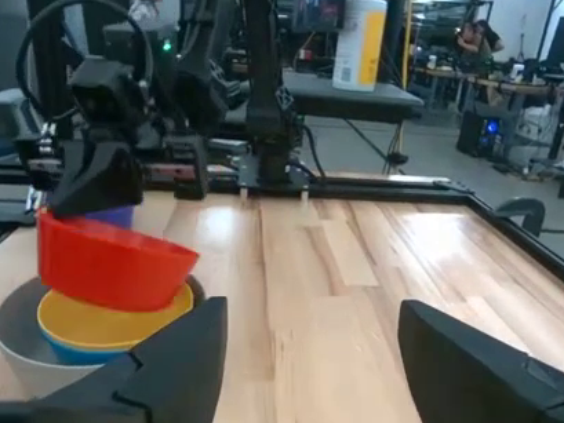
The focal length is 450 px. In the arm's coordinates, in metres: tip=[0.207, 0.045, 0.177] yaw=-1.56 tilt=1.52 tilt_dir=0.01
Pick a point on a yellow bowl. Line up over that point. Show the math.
Yellow bowl: at (112, 318)
Where the gripper would land: below the picture
Offset right in the picture ≈ -0.129 m
Offset up in the picture ≈ 0.195 m
Picture right, in the arm's axes = (cos(yaw), sin(yaw)) = (cos(-1.56), sin(-1.56)) = (0.011, -1.000)
Picture up, in the arm's axes = (-sin(yaw), cos(yaw)) = (1.000, 0.011)
Move = offset right × picture right + offset up × picture up = -0.129 × (0.011, -1.000) + 0.195 × (1.000, 0.011) = (0.194, 0.131) m
Goal = tip + move = (0.207, 0.045) + (0.194, 0.131) = (0.401, 0.176) m
Distance to move = √(0.194² + 0.131²) = 0.234 m
Lined up before the move (within 0.02 m)? 0.234 ≥ 0.02, so no
